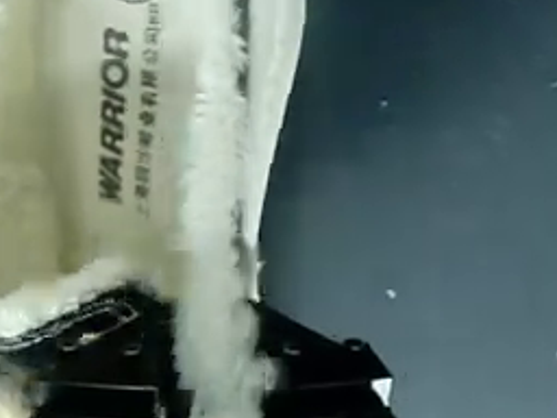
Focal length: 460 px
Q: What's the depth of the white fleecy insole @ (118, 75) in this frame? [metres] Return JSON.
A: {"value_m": 0.109}
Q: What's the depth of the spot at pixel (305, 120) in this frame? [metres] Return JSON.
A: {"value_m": 0.153}
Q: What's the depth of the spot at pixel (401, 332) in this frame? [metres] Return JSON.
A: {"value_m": 0.168}
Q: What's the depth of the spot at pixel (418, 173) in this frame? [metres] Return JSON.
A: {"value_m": 0.149}
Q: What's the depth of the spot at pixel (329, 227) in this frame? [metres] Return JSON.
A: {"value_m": 0.163}
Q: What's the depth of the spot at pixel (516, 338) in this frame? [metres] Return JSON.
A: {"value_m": 0.157}
